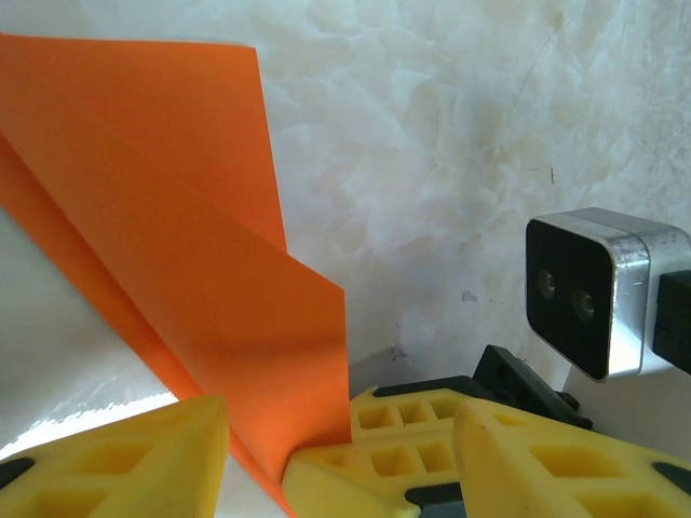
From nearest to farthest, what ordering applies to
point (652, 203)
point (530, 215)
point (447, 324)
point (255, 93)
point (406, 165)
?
point (255, 93)
point (406, 165)
point (447, 324)
point (530, 215)
point (652, 203)

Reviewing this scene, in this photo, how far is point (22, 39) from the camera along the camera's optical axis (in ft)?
0.28

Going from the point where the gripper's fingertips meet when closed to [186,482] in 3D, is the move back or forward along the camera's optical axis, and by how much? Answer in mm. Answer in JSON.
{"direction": "back", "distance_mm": 22}

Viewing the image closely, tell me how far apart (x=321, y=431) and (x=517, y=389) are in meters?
0.07

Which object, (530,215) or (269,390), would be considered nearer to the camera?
(269,390)

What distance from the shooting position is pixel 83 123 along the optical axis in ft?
0.29

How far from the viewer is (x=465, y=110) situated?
0.18 m

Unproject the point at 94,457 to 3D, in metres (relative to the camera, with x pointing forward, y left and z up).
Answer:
(0.070, 0.040, -0.032)

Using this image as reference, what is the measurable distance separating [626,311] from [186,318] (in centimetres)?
10.4

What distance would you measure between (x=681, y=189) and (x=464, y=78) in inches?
14.69

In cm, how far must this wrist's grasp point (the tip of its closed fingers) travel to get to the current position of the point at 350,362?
6.9

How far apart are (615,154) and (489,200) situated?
15.9 centimetres

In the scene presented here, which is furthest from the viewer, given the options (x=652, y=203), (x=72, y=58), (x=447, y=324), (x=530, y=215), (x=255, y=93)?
(x=652, y=203)

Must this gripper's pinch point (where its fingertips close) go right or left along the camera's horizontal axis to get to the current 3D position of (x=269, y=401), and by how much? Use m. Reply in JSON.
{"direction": "left", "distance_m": 0.018}

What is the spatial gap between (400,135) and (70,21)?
107mm

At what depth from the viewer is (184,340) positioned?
102 mm

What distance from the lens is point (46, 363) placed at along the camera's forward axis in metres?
0.10

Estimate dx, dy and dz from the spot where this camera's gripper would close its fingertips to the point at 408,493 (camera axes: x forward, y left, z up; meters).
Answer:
(0.003, -0.015, -0.019)

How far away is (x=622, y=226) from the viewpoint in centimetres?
10.5

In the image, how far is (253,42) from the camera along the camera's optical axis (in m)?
0.12

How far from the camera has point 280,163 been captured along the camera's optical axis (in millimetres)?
130

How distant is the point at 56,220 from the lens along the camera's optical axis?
0.09m

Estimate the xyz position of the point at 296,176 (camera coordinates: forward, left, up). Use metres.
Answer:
(0.134, 0.013, 0.027)

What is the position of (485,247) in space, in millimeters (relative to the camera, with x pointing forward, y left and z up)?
(209, -72, 7)

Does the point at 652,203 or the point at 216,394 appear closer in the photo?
the point at 216,394

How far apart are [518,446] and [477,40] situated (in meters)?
0.17
